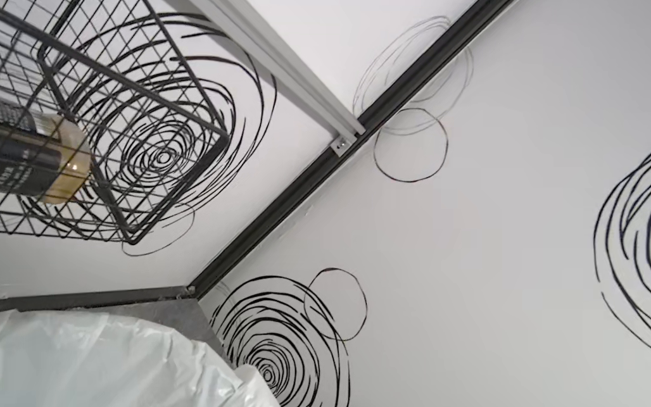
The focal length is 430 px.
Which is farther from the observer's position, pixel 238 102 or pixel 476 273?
pixel 476 273

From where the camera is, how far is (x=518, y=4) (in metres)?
0.710

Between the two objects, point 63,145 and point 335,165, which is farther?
point 335,165

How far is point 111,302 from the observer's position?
24.20 inches

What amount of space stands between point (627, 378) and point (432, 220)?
320 mm

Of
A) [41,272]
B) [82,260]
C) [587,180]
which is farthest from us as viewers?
[587,180]

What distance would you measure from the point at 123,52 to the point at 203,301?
1.861 ft

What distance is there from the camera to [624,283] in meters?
0.613

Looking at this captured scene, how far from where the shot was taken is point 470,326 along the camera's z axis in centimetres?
66.8

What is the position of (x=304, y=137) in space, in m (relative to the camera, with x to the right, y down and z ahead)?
(-0.036, -0.094, 0.683)

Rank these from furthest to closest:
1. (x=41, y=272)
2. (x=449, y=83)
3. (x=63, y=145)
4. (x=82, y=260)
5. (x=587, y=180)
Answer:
(x=449, y=83) → (x=587, y=180) → (x=82, y=260) → (x=41, y=272) → (x=63, y=145)

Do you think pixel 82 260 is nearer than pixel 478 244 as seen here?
Yes

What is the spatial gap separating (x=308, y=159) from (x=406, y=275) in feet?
0.806

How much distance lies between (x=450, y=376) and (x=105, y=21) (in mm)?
632

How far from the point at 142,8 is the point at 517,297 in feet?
1.960

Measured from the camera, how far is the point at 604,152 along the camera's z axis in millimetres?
643

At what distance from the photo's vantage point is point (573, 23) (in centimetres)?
68.1

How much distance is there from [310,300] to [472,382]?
0.287 metres

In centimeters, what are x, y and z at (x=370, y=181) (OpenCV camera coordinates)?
(7.3, -3.2, 75.2)

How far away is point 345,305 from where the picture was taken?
29.01 inches

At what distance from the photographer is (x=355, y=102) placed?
69.6 cm

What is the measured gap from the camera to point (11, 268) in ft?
1.494

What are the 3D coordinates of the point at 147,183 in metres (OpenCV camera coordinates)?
(-0.227, -0.022, 0.518)
